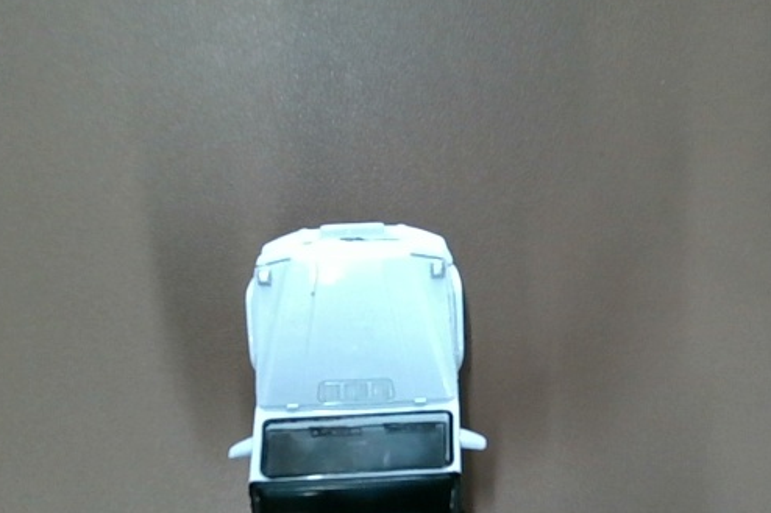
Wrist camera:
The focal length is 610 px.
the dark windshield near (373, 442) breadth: 0.012 metres
